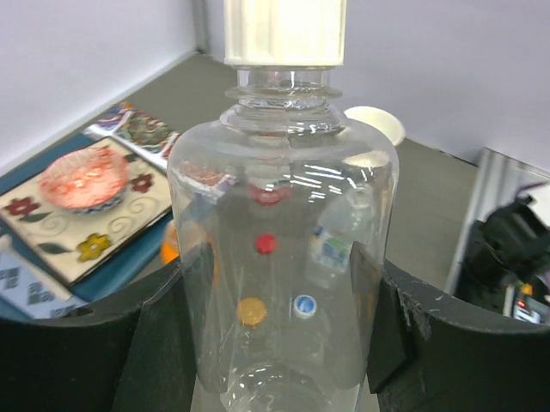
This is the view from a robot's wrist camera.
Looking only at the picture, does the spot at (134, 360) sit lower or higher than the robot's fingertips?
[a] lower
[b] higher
a
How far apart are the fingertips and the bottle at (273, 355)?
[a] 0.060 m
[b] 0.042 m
a
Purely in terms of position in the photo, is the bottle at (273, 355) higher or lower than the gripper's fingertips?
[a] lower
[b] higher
a
